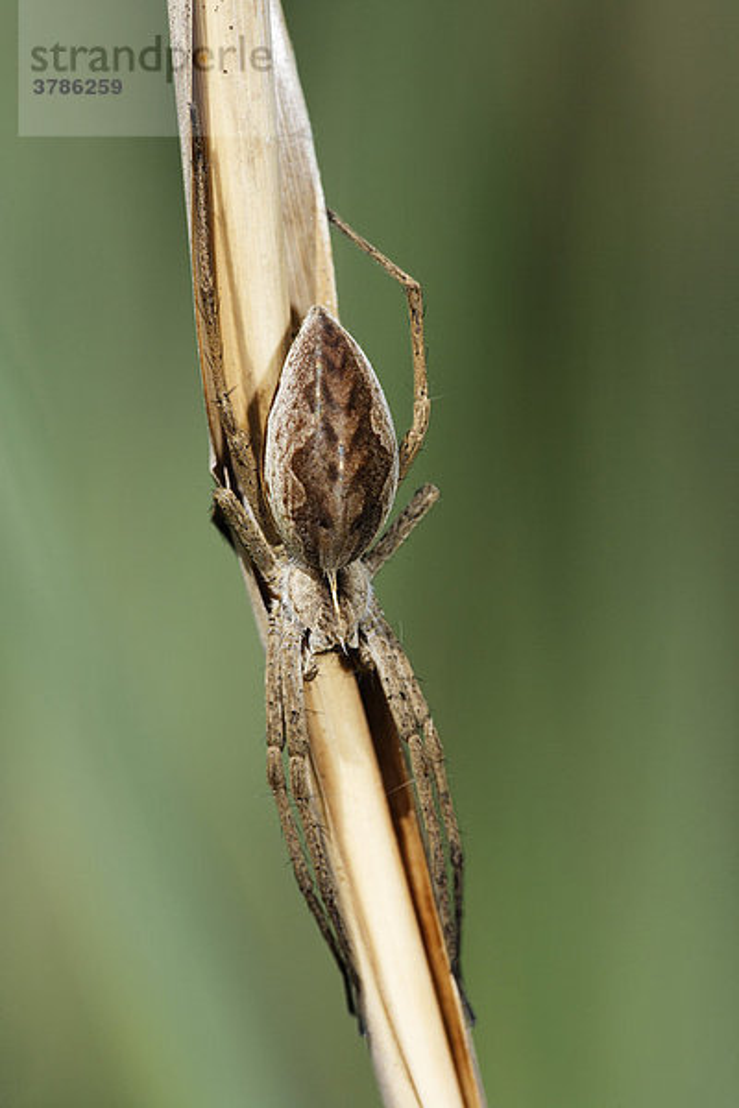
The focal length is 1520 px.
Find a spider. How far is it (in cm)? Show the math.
Position in the image: (333, 566)
Edge pixels: (193, 130), (355, 1009)
Size in the image = sqrt((355 - 193)**2 + (1009 - 130)**2) = 894 px
True size ~ 4.0 cm
Depth = focal length * true size / size in the image = 1520 * 4.0 / 894 = 6.8 cm
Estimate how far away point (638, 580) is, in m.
0.076
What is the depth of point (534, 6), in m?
0.074
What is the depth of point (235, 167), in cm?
5.8
